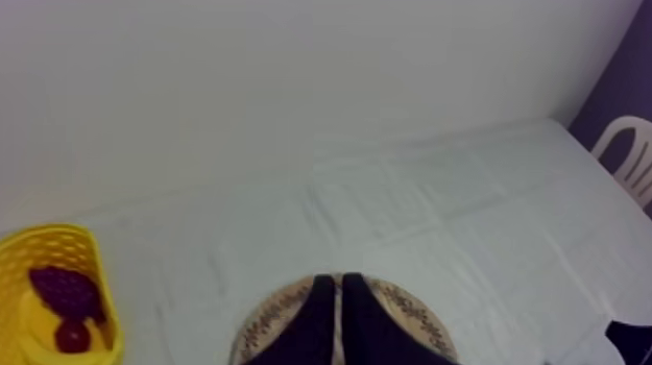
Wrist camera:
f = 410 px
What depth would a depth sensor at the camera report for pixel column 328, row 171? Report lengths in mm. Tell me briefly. Around 774 millimeters.
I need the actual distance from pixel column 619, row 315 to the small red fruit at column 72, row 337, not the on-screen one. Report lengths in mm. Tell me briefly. About 931 millimeters.
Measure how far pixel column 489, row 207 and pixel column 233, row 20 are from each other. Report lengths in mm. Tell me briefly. I'd say 588 millimeters.
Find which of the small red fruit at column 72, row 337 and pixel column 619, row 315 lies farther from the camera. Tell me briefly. The more distant is pixel column 619, row 315.
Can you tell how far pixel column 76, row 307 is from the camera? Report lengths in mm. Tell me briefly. Pixel column 76, row 307 sits about 464 millimeters away.
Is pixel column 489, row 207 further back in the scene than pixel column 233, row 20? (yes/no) Yes.
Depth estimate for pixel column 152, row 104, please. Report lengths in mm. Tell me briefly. 522 millimeters or so.
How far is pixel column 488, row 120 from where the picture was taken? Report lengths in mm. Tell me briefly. Its depth is about 930 millimeters.
